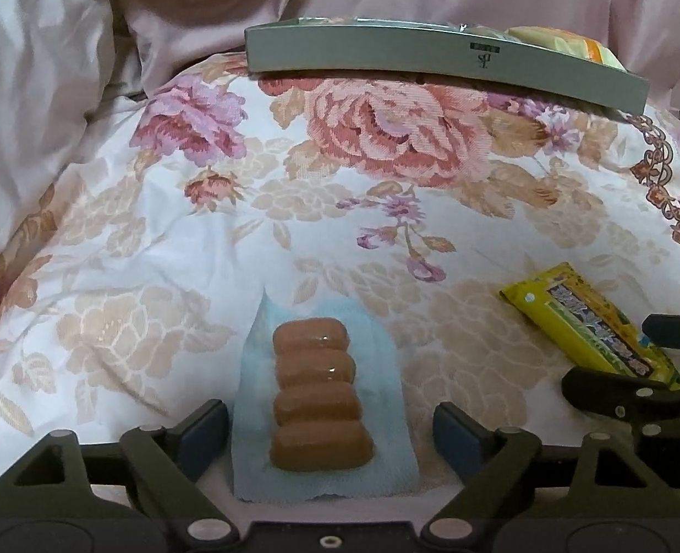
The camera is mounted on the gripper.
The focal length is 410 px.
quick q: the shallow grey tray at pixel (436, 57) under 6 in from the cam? no
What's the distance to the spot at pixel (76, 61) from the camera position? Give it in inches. 10.4 in
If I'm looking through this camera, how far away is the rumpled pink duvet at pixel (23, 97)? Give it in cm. 20.2 cm
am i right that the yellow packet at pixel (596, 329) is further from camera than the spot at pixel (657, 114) no
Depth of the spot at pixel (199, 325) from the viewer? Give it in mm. 174 mm
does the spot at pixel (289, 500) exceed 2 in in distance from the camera yes
